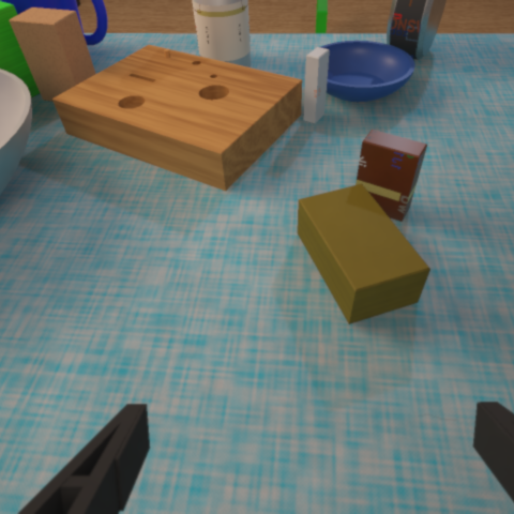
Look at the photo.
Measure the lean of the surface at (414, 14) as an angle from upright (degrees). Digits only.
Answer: 12
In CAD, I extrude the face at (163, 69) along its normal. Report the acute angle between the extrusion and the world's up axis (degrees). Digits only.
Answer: 0
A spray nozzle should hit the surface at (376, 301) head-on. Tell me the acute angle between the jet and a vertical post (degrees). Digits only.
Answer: 90
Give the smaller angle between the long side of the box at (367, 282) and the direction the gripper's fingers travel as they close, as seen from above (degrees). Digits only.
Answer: 71
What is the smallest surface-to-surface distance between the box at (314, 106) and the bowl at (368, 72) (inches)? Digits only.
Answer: 0.3
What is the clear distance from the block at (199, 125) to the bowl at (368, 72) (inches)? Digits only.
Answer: 0.8
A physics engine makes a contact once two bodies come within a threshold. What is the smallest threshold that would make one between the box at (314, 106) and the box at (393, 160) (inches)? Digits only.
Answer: 3.7
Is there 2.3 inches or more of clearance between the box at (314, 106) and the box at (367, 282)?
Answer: Yep.
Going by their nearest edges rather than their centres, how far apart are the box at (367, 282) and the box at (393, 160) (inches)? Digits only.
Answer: 0.4
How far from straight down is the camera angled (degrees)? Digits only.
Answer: 43
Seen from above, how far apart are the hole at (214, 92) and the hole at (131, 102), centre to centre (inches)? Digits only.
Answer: 2.5
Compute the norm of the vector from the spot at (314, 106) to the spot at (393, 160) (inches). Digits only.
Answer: 4.9
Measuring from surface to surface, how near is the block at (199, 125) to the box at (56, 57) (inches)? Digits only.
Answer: 0.8
